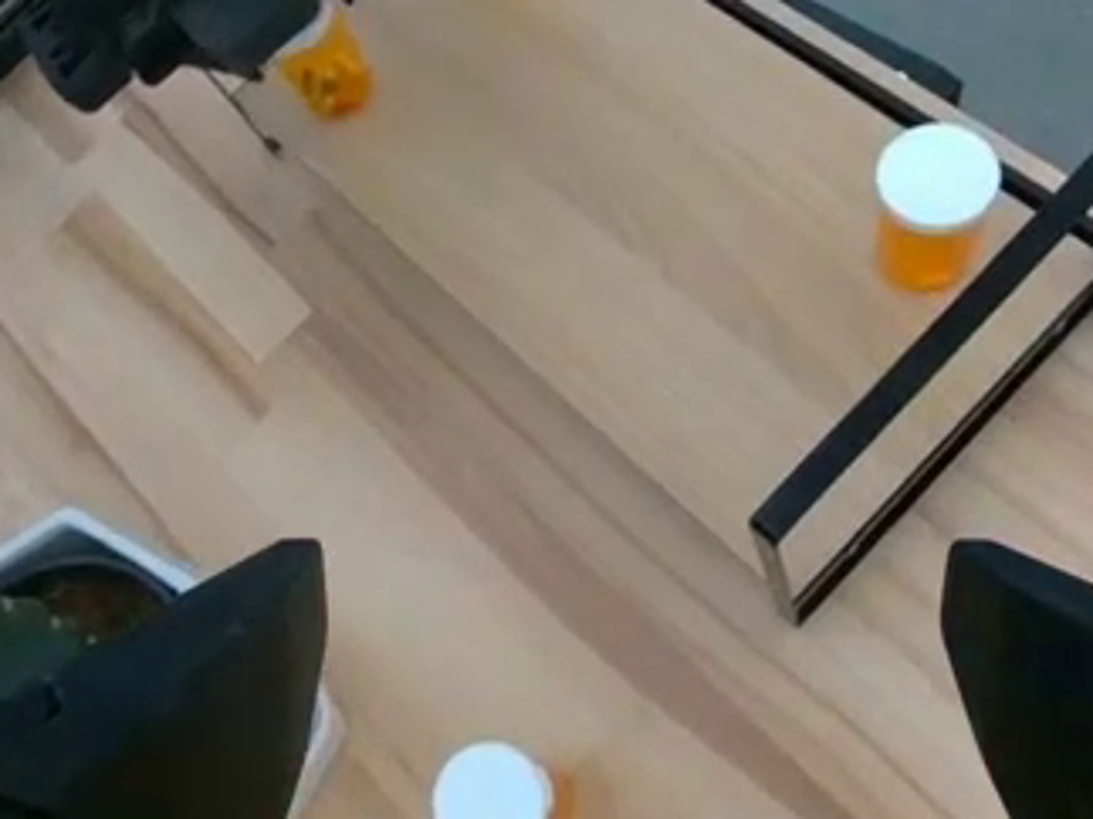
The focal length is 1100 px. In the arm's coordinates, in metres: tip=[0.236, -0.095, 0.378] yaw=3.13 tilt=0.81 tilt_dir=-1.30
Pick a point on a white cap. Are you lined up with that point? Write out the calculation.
White cap: at (495, 786)
Going straight down, the gripper lands at: (824, 796)
Gap right in the image: about -0.120 m
Gap up in the image: about 0.001 m
Image right, in the arm's axes = (cos(yaw), sin(yaw)) = (cos(3.13), sin(3.13)) = (-1.000, 0.012)
Image up, in the arm's axes = (-sin(yaw), cos(yaw)) = (-0.012, -1.000)
Move = gap right * image right + gap up * image up = -0.120 * (-1.000, 0.012) + 0.001 * (-0.012, -1.000) = (0.120, -0.002) m
New position = tip + move = (0.236, -0.095) + (0.120, -0.002) = (0.356, -0.097) m
Distance to move = sqrt(0.120^2 + (-0.002)^2) = 0.120 m
Lined up (within 0.02 m)? 0.120 >= 0.02, so no
